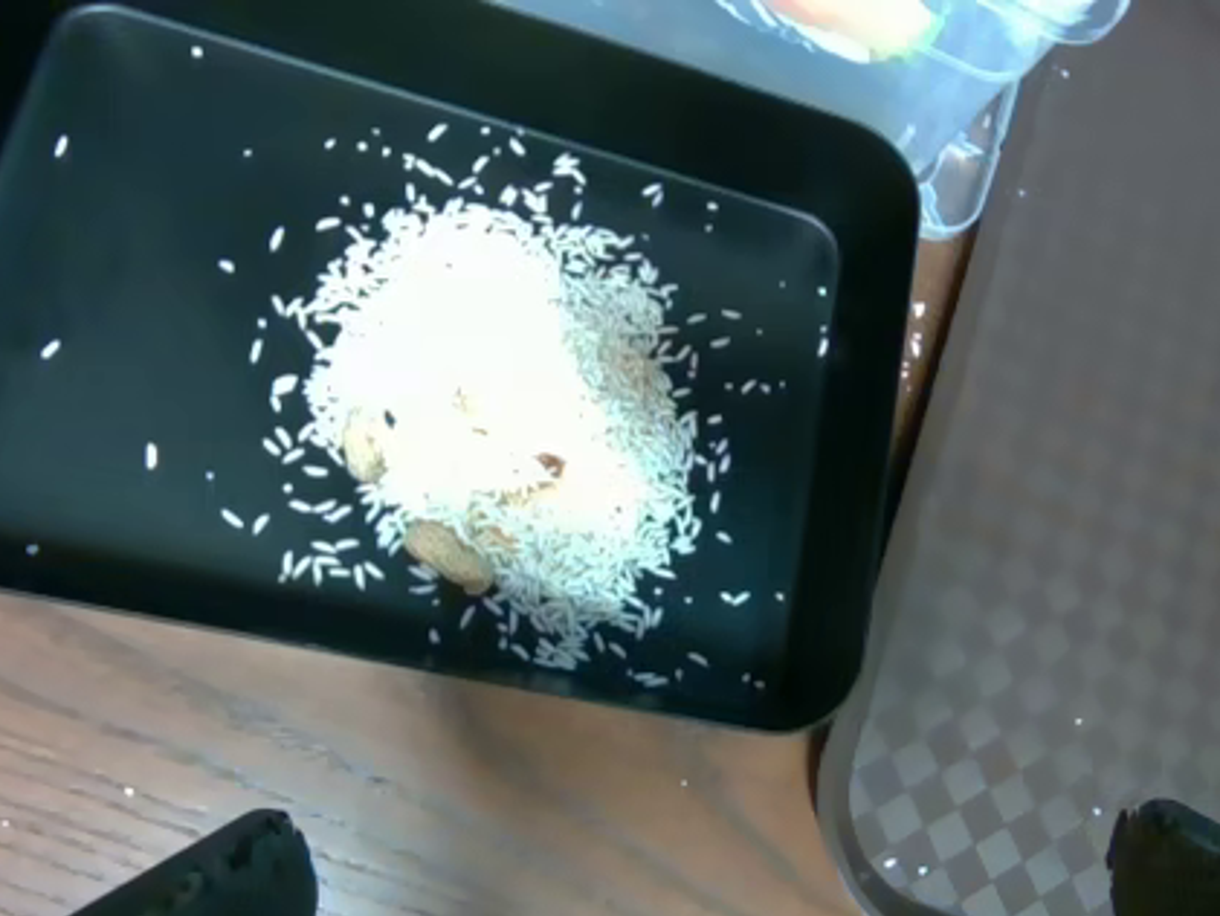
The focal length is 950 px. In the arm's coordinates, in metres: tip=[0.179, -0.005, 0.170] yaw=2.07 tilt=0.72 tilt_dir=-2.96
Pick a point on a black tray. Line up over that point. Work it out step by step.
Black tray: at (36, 349)
Spot straight below the gripper: (529, 776)
Error right in the image ≈ -0.139 m
Error up in the image ≈ 0.112 m
Image right, in the arm's axes = (cos(yaw), sin(yaw)) = (cos(2.07), sin(2.07)) = (-0.479, 0.878)
Image up, in the arm's axes = (-sin(yaw), cos(yaw)) = (-0.878, -0.479)
Move = error right * image right + error up * image up = -0.139 * (-0.479, 0.878) + 0.112 * (-0.878, -0.479) = (-0.032, -0.176) m
New position = tip + move = (0.179, -0.005) + (-0.032, -0.176) = (0.147, -0.181) m
Distance to move = sqrt((-0.032)^2 + (-0.176)^2) = 0.179 m
Already lined up (within 0.02 m)? 0.179 >= 0.02, so no
